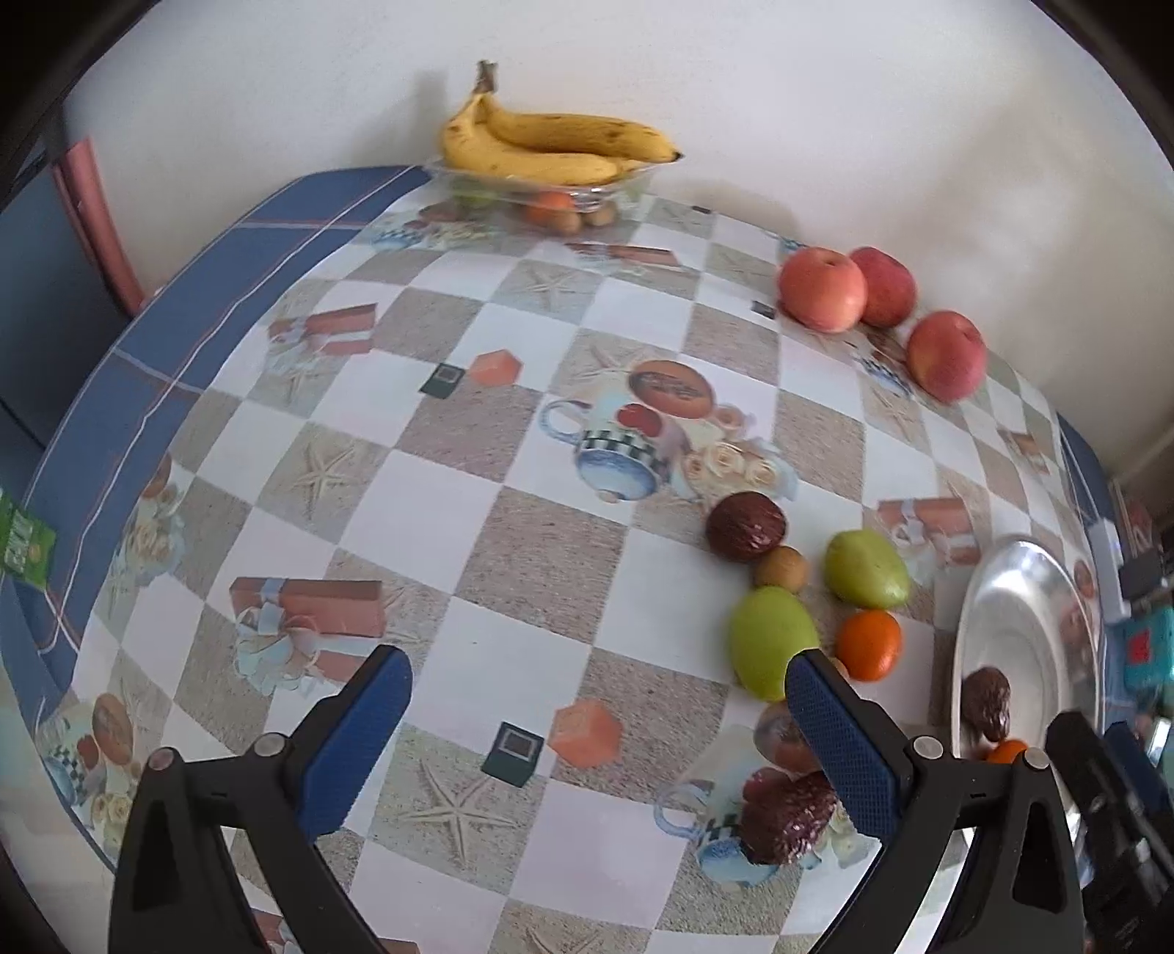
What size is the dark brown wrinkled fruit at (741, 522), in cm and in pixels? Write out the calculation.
Actual size ≈ 3.0 cm
Edges: (728, 496), (759, 555)
Apparent size = sqrt((759 - 728)^2 + (555 - 496)^2) = 67 px
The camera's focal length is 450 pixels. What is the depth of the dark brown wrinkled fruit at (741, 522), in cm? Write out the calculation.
Distance from the camera = focal length * actual size / apparent size = 450 * 3.0 / 67 = 20.1 cm
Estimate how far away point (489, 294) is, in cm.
27.9
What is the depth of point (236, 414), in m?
0.223
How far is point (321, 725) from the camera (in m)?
0.068
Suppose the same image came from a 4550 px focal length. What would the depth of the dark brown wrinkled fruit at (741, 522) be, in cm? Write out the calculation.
Distance from the camera = focal length * actual size / apparent size = 4550 * 3.0 / 67 = 203.7 cm
